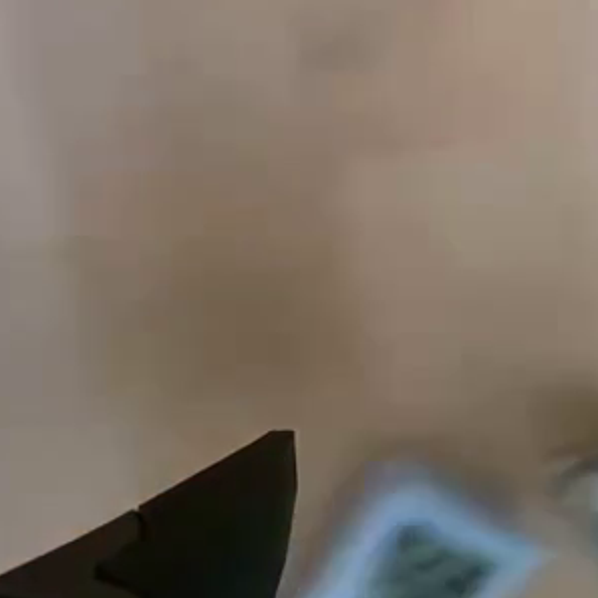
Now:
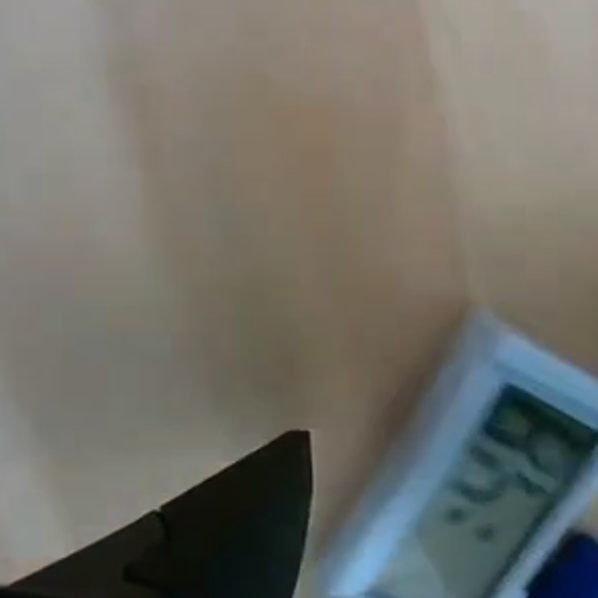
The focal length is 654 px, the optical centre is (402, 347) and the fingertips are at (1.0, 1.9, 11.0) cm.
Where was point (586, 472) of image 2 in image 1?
[481, 592]
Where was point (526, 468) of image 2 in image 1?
[429, 591]
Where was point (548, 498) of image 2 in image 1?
out of view
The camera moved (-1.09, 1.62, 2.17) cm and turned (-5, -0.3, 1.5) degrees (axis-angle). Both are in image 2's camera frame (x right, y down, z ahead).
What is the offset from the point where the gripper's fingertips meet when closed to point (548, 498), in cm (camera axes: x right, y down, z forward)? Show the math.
Same point in image 1: out of view, so can't triangulate
Estimated depth ≈ 11.9 cm
Right of the camera = (x - centre x) · depth / focal length = (548 - 402) · 11.9 / 654 = 2.7 cm
Down from the camera = (y - centre y) · depth / focal length = (498 - 347) · 11.9 / 654 = 2.7 cm
Offset = (right, down, depth) - fingertips = (2.7, 2.7, 11.9) - (1.0, 1.9, 11.0) = (1.7, 0.8, 0.9) cm
Between the fingers? maybe
